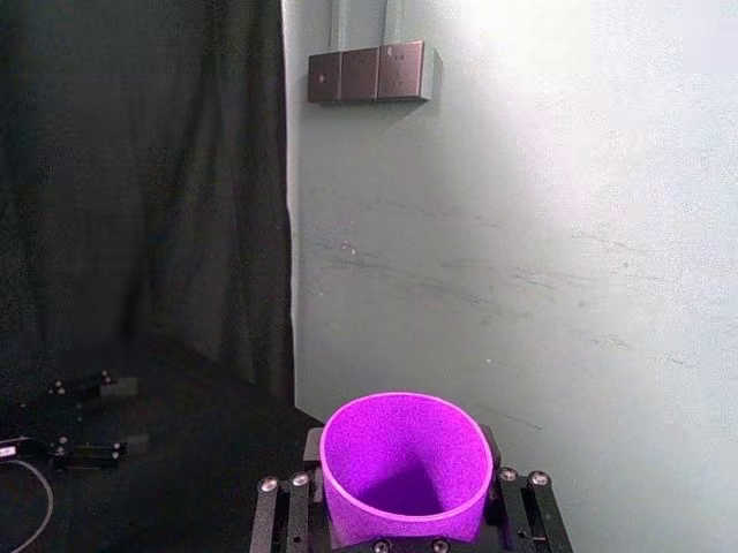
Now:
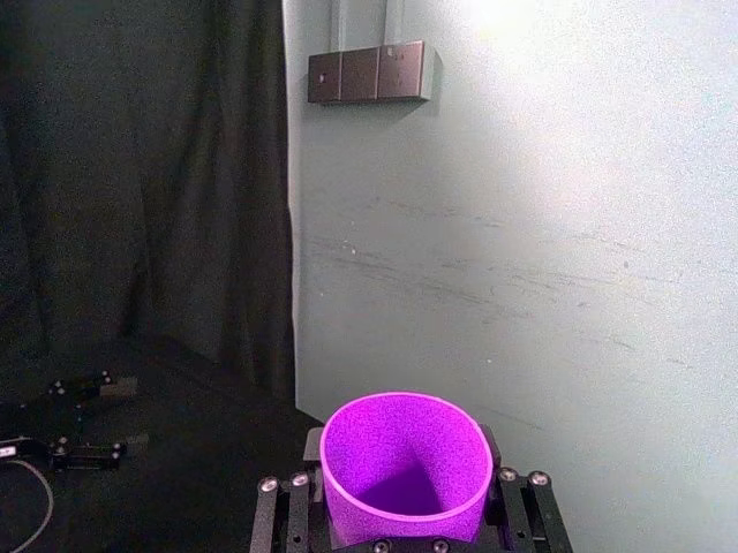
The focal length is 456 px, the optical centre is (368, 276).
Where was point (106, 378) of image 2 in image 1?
[106, 378]
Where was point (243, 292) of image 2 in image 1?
[243, 292]
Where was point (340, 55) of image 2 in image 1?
[340, 55]
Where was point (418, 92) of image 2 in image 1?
[418, 92]
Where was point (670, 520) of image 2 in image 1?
[670, 519]
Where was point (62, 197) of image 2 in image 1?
[61, 197]
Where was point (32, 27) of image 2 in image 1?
[31, 26]
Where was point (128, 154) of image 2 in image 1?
[127, 154]
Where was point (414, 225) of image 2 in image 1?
[414, 225]
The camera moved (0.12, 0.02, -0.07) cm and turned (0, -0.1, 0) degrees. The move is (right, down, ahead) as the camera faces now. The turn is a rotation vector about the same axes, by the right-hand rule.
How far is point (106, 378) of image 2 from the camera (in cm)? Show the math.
Match in image 1: (106, 378)
Lens distortion: small
With the camera's turn undone = (106, 378) rotated by (0, 0.1, 0) degrees = (107, 378)
Shift in x = 107 - 106 = 1 px, too small to triangulate
Depth by eye: about 46.2 cm
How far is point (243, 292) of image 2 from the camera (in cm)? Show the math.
Match in image 1: (243, 292)
Lens distortion: small
With the camera's turn undone = (243, 292) rotated by (0, 0.1, 0) degrees = (244, 292)
Shift in x = 244 - 243 = 1 px, too small to triangulate
Depth by eye: about 99.2 cm
